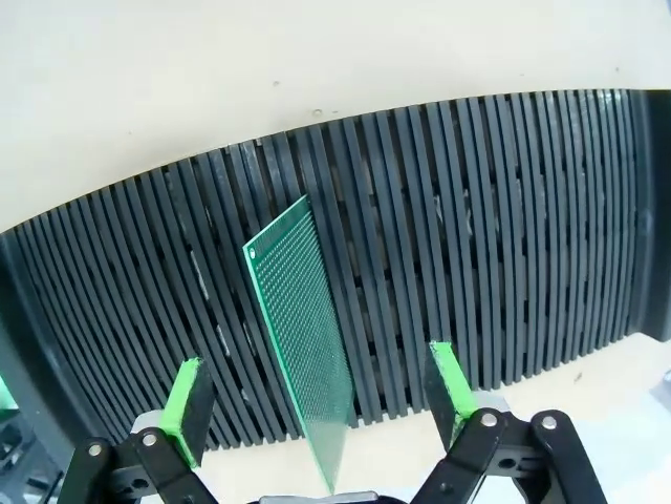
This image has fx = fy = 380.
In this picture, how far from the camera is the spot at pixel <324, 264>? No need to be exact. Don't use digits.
nineteen centimetres

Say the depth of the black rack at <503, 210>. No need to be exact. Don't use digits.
nineteen centimetres

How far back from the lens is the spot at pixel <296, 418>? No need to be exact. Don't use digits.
twenty-two centimetres

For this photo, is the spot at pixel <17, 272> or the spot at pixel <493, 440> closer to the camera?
the spot at pixel <493, 440>

